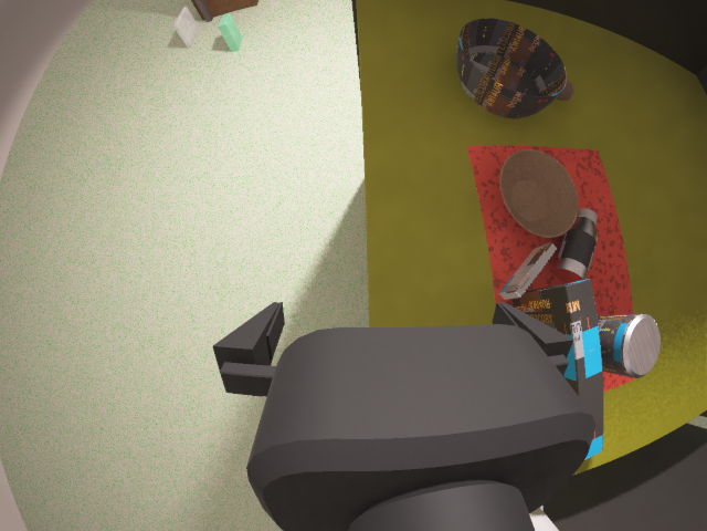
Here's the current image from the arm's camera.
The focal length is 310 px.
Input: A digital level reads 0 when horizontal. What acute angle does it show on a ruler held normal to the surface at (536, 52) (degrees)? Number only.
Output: 7
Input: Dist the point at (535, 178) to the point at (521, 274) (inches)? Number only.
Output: 5.6
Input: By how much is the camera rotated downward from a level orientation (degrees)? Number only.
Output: 80
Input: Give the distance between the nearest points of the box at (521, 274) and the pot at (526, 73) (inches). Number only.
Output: 7.2
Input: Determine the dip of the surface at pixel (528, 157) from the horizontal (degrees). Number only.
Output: 53
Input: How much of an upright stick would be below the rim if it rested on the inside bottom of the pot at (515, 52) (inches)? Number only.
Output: 2.7
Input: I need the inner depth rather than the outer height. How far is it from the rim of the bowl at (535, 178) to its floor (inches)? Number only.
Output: 1.3
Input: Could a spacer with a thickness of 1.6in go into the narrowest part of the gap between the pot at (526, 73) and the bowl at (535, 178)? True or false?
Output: true
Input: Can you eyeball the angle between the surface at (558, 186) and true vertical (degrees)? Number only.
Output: 40
